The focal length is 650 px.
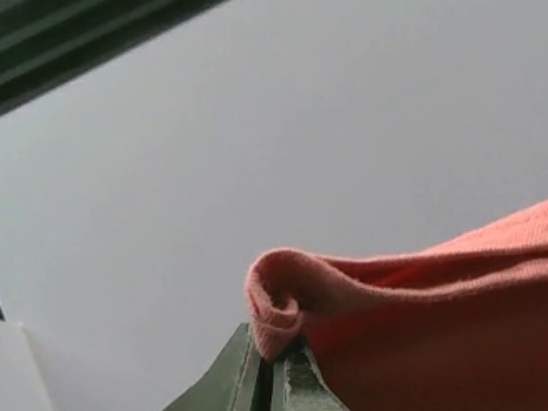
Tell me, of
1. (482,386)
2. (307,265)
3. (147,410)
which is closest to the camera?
(307,265)

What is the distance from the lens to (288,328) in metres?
0.128

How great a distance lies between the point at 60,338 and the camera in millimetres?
872

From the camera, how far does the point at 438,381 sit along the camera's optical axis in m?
0.168

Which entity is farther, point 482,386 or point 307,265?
point 482,386

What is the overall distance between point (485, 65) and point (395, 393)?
30.75 inches

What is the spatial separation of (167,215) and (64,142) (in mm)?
189

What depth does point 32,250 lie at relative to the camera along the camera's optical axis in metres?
0.905

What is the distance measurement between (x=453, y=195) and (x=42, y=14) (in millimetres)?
1886

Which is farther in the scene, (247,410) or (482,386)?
(482,386)

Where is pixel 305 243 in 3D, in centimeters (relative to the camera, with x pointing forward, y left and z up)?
(84.9, -4.2, -5.1)

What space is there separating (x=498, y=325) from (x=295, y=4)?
826 mm

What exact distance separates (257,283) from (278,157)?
758 mm

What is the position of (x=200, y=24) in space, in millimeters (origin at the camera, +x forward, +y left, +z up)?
(946, 104, 259)

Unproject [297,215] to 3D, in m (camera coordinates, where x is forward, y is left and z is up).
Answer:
(0.860, -0.032, -0.014)

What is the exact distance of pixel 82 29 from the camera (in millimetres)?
2438

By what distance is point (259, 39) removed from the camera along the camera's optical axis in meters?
0.927

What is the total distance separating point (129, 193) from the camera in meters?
0.903

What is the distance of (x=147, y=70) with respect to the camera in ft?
3.089

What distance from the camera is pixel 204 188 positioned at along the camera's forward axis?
0.888 m

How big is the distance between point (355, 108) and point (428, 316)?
742mm

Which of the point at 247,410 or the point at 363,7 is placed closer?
the point at 247,410

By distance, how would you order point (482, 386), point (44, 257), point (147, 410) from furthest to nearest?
point (44, 257)
point (147, 410)
point (482, 386)
